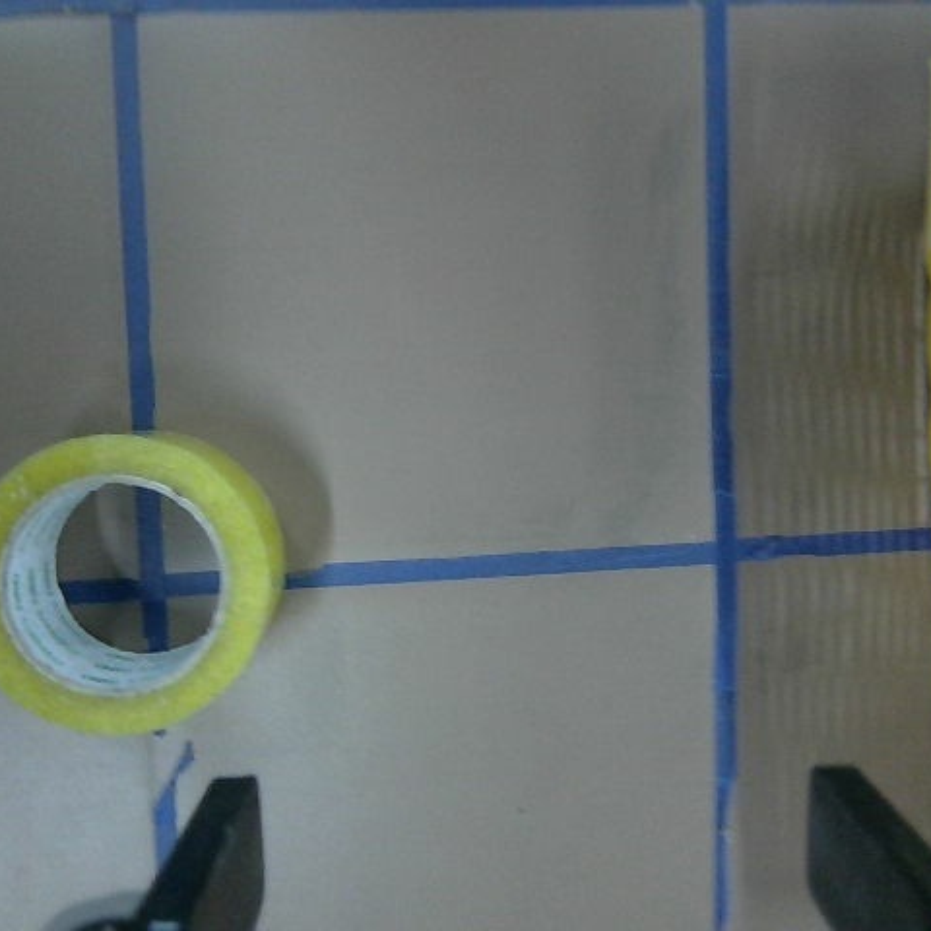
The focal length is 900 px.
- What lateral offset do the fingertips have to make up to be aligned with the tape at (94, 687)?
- Left: 14.9 cm
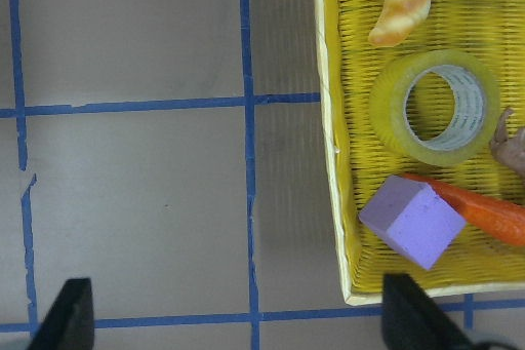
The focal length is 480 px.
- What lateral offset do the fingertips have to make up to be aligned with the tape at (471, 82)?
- Right: 24.9 cm
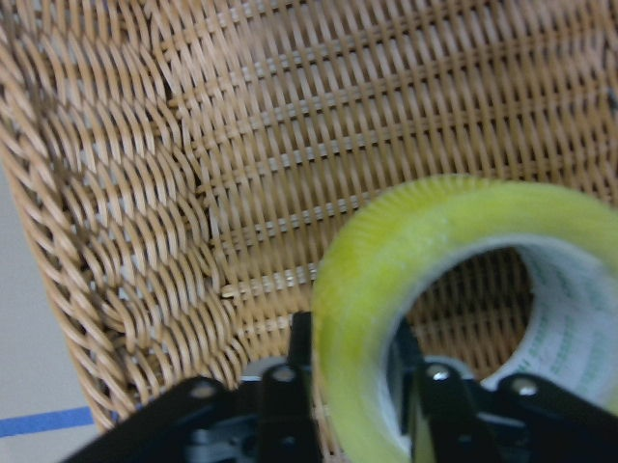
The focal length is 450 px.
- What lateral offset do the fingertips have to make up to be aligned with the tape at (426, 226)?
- Right: 2.3 cm
